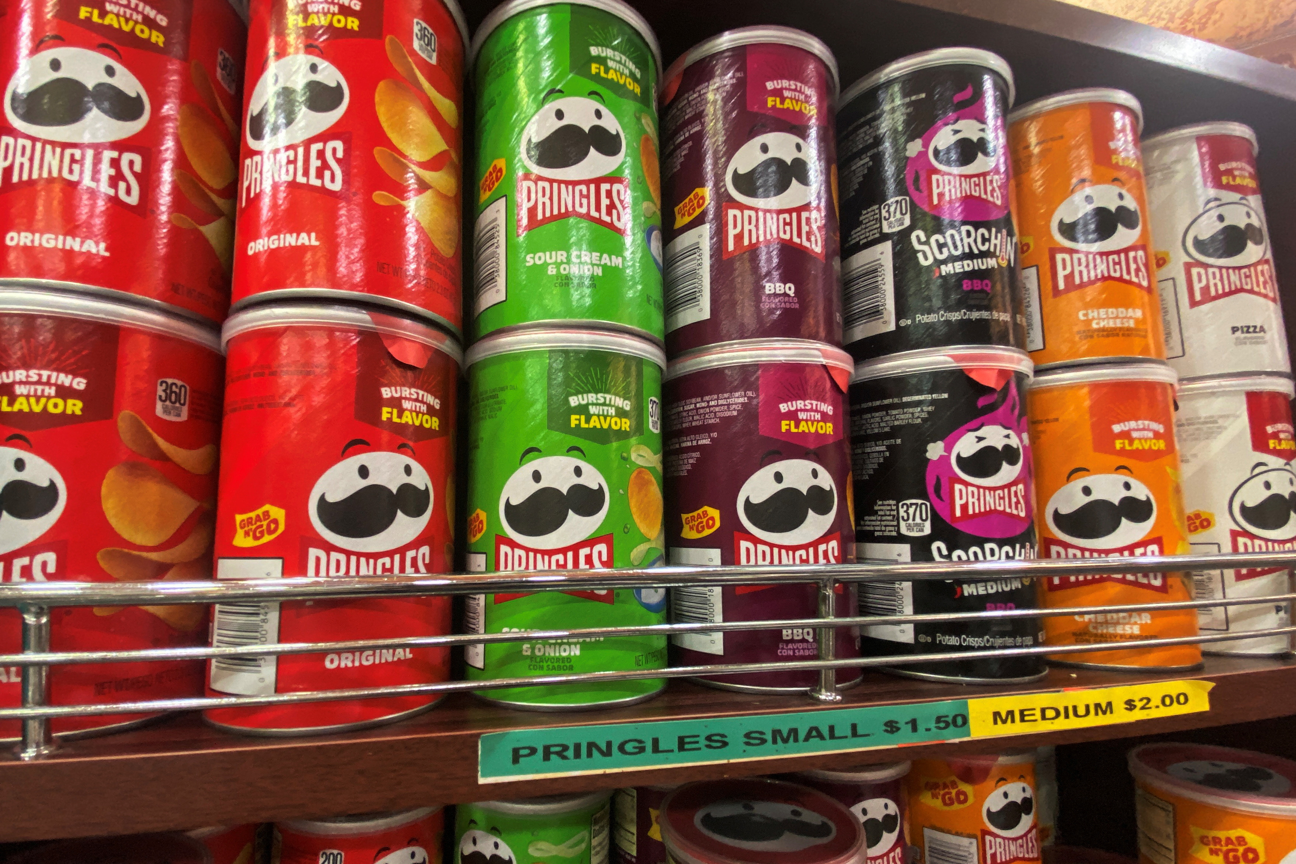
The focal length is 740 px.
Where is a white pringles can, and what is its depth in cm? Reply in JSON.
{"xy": [1213, 253], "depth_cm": 36.4}
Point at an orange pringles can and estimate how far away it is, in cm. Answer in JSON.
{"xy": [1111, 509], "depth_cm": 30.9}
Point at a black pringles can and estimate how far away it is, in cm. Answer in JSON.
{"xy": [946, 504], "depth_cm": 28.8}
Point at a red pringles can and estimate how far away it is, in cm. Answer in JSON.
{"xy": [334, 505], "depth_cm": 22.9}
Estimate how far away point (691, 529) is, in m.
0.28
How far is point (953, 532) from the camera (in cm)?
28.7
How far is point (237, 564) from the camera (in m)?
0.23
